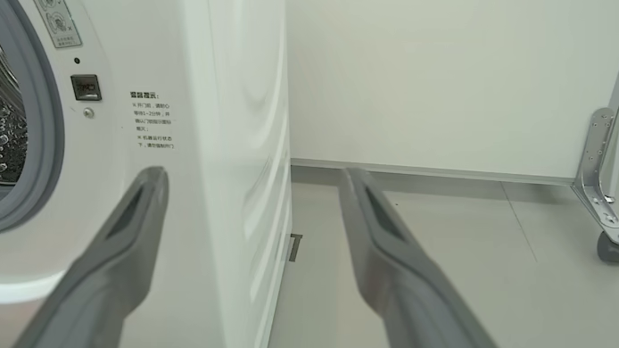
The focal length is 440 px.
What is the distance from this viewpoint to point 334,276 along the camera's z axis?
2.673 feet

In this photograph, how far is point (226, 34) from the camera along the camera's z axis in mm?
360

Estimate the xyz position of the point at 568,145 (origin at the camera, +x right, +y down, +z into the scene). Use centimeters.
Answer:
(49.9, -5.6, 94.0)

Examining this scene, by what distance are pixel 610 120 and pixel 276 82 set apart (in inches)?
26.99

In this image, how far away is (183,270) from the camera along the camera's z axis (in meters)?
0.375

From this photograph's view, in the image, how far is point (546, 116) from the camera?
91.5cm

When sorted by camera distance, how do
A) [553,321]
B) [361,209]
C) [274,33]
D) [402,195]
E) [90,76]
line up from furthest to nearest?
[402,195] > [553,321] > [274,33] > [90,76] > [361,209]

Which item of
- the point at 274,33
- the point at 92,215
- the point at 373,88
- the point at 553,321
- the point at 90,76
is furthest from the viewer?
the point at 373,88

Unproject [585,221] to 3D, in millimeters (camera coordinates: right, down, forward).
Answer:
(549, 96, 972)

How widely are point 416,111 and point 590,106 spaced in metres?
0.310

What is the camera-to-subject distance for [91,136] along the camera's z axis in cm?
33.7

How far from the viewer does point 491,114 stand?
920 mm

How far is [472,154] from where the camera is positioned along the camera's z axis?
3.161 ft

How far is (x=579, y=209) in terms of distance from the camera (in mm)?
1009

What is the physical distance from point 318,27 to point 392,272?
831 mm

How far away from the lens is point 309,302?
29.79 inches

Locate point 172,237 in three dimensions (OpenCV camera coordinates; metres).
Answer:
(-0.118, 0.054, 0.358)

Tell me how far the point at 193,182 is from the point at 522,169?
2.706 ft

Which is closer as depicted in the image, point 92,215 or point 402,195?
point 92,215

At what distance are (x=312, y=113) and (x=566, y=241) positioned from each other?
0.549m

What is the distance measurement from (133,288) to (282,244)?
67.8 cm

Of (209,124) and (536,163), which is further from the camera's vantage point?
(536,163)

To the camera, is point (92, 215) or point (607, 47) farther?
point (607, 47)
